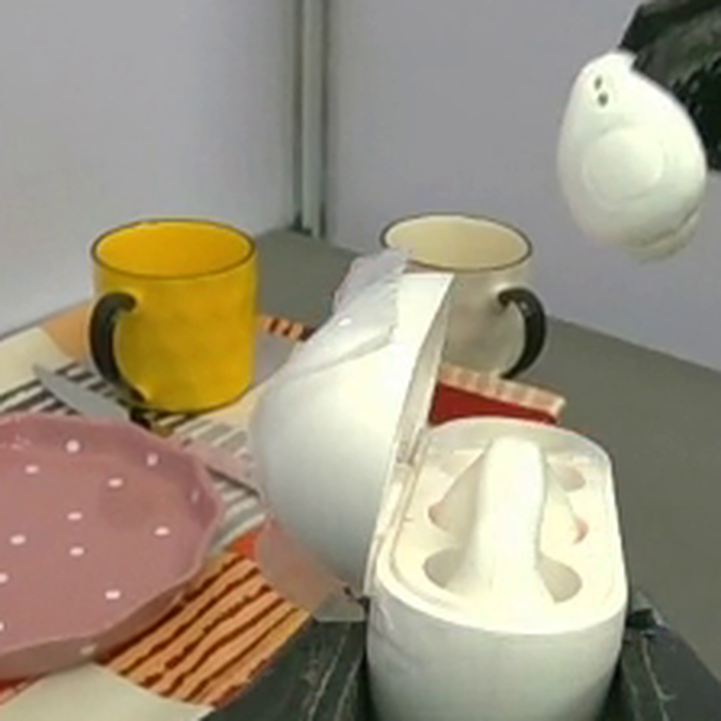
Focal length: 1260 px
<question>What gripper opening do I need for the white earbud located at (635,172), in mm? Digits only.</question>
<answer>16</answer>
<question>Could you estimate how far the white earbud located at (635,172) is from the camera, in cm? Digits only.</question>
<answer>13.4</answer>
